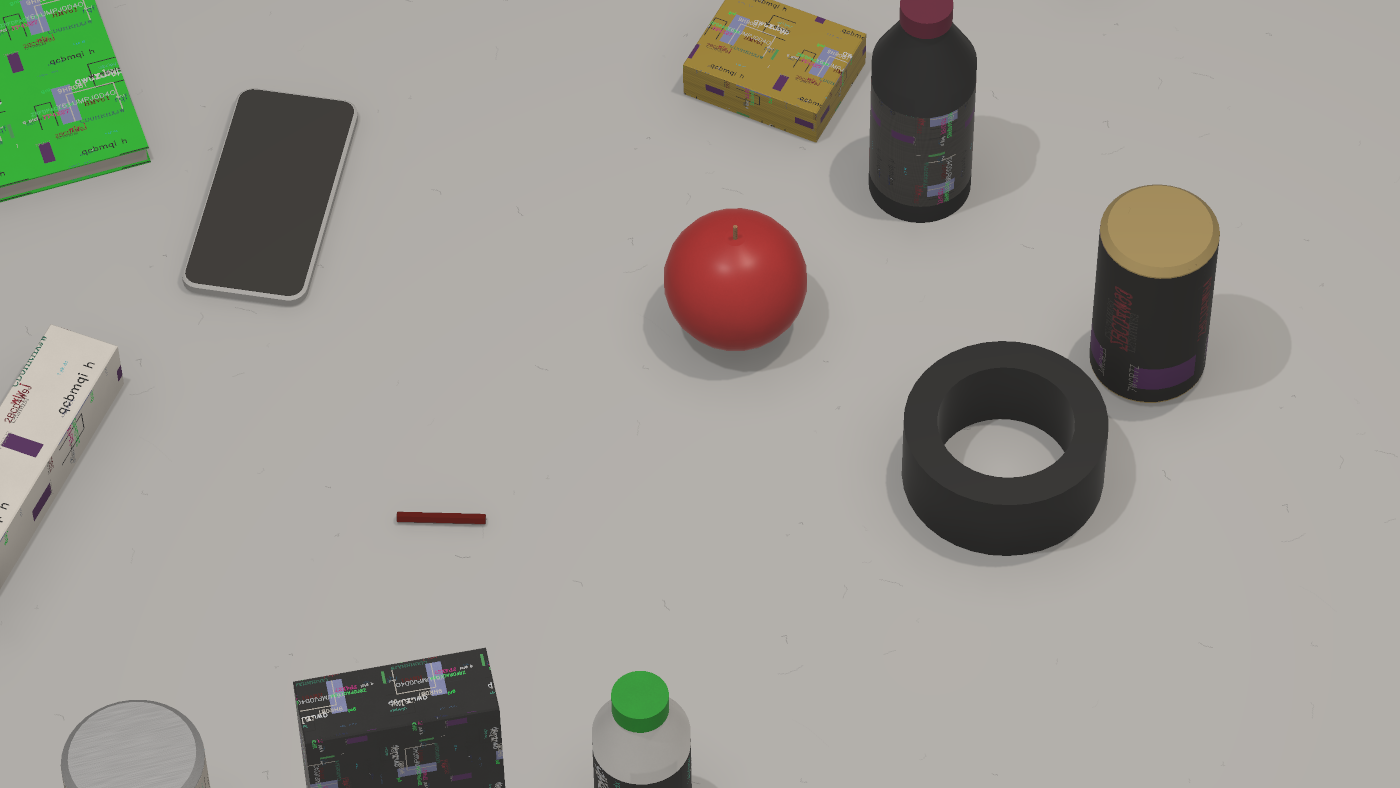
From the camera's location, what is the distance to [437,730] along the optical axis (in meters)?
2.585

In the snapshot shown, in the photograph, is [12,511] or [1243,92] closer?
[12,511]

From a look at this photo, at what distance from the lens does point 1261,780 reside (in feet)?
9.041

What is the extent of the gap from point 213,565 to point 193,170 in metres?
0.285

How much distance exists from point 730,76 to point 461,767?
57.1cm

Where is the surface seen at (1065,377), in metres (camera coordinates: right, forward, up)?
(0.203, 2.860, 0.009)

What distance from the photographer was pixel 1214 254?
111.23 inches

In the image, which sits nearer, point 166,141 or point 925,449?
point 925,449

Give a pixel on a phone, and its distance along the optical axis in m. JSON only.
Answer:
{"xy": [270, 197], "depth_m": 2.995}

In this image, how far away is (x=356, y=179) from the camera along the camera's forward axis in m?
3.013

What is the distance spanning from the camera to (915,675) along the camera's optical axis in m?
2.799

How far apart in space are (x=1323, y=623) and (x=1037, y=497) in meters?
0.172

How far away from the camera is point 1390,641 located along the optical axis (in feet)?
9.216

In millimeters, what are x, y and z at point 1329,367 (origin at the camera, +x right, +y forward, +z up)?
(358, 2923, 15)

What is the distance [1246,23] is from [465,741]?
768mm

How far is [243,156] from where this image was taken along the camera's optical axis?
3.014 meters

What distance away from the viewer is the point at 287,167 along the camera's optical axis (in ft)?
9.870

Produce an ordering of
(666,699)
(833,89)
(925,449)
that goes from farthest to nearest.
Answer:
(833,89)
(925,449)
(666,699)
